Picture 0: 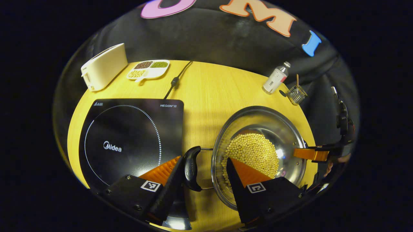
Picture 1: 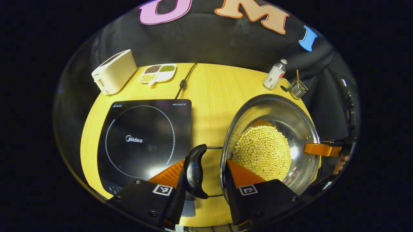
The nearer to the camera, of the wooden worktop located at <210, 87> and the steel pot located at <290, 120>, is the steel pot.
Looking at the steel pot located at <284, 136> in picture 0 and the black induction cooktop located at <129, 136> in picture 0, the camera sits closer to the black induction cooktop.
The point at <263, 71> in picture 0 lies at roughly 45.2 centimetres from the camera.
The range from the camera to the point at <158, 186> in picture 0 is 6.2 centimetres.
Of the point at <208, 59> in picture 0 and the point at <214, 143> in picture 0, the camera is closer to the point at <214, 143> in picture 0.
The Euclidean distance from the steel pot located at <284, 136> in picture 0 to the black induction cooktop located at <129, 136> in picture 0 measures 32.8 centimetres.
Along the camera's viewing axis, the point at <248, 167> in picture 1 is 16.3 centimetres out.
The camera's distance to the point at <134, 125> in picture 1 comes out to 20.2 centimetres.
